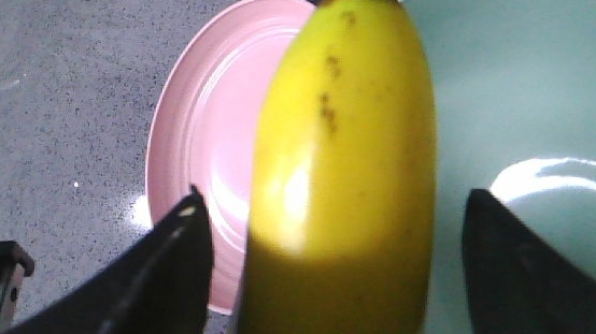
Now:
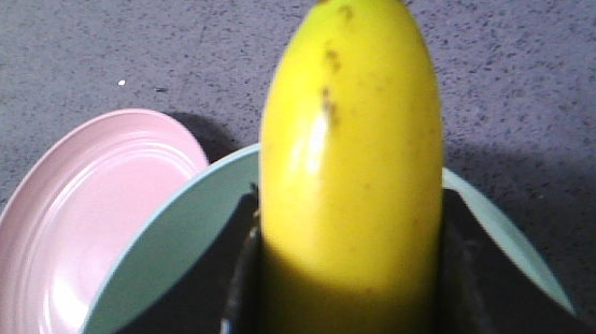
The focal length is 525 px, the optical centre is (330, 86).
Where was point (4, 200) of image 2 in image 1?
[153, 104]
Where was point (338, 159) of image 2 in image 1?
moved
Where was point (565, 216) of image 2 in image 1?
out of view
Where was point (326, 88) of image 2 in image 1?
moved
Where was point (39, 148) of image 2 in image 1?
[174, 53]
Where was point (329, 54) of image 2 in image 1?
moved
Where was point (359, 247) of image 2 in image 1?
moved
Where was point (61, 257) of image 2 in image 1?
[215, 147]
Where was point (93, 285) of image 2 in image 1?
[249, 169]
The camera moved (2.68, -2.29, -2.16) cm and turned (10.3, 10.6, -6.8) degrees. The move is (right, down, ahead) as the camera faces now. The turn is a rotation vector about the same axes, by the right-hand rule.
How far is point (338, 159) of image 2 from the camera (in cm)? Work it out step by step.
Match in image 1: it moved, so can't triangulate
Depth by eye ~ 8.2 cm
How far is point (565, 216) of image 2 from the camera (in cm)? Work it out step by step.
Match in image 1: out of view, so can't triangulate
Depth by eye ~ 24.6 cm
